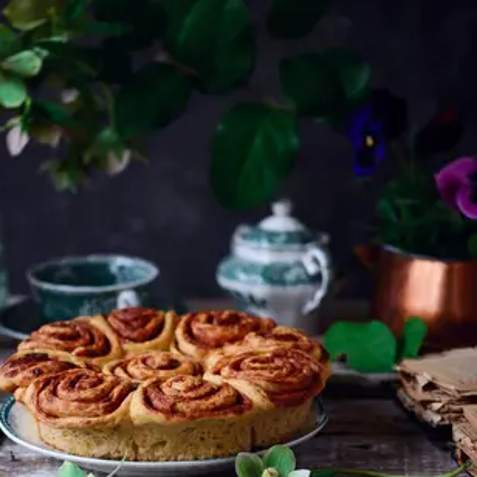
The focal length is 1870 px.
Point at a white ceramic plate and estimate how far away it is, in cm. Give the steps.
Position in the image: (130, 468)
Endpoints: (3, 431), (319, 431)
Span in the image = 319 − 3 = 316 px
True span ≈ 23.7 cm
Distance = focal length × true span / span in the image = 1870 × 23.7 / 316 = 140.2 cm
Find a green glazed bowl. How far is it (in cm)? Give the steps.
Position in the image: (90, 285)
Endpoints: (33, 291), (157, 276)
Span in the image = √((157 − 33)² + (291 − 276)²) = 125 px
True span ≈ 11.2 cm
Distance = focal length × true span / span in the image = 1870 × 11.2 / 125 = 167.6 cm
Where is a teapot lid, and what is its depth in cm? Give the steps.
Position in the image: (279, 228)
Endpoints: (240, 231), (312, 231)
Span in the image = 312 − 240 = 72 px
True span ≈ 6.4 cm
Distance = focal length × true span / span in the image = 1870 × 6.4 / 72 = 166.2 cm
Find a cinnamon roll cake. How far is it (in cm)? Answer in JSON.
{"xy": [164, 383], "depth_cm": 137.2}
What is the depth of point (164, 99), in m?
1.684
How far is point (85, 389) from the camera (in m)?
1.363
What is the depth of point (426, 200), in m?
1.623
